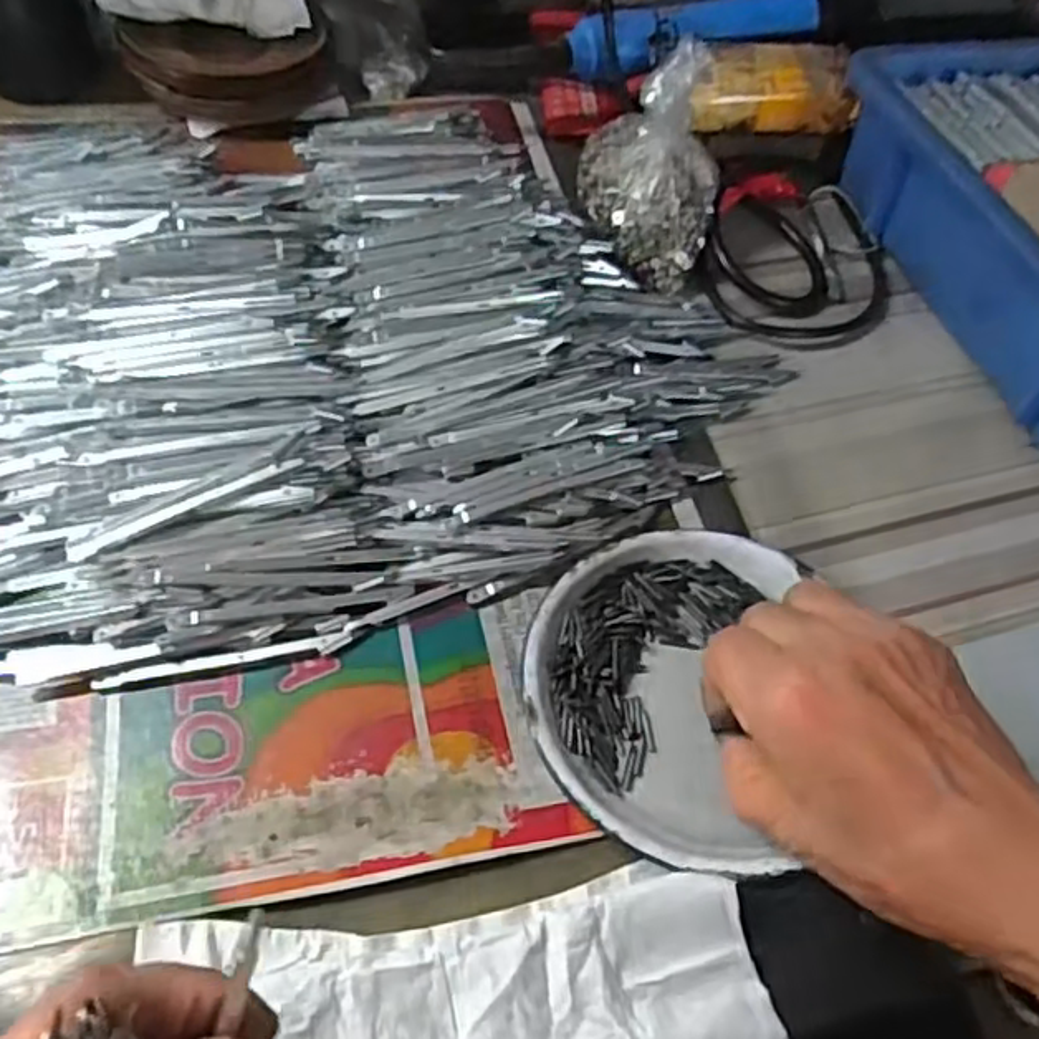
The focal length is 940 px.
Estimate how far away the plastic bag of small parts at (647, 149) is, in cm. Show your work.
Edges: (679, 40), (679, 291)
Real size ≈ 13.0 cm
Size in the image = 291 - 40 = 251 px
Depth = focal length × real size / size in the image = 940 × 13.0 / 251 = 48.7 cm
